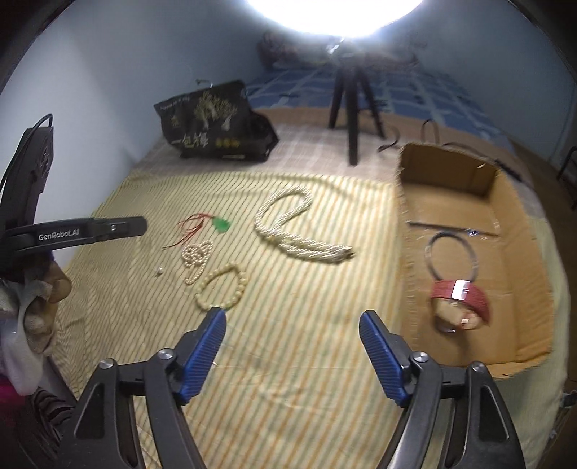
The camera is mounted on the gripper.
depth from camera for the spot at pixel column 166, row 245
In inches, please.
about 11.4 inches
please estimate depth for the spot at pixel column 192, row 97
In inches, please.
about 11.2 inches
Find the depth of the spot at pixel column 252, row 156. In inches, please.
about 13.8 inches
Depth to the spot at pixel column 377, row 249, please. In inches, please.
about 9.1 inches
Distance from the spot at pixel column 251, row 308 to the spot at pixel column 207, row 108 in inches?
about 12.6 inches
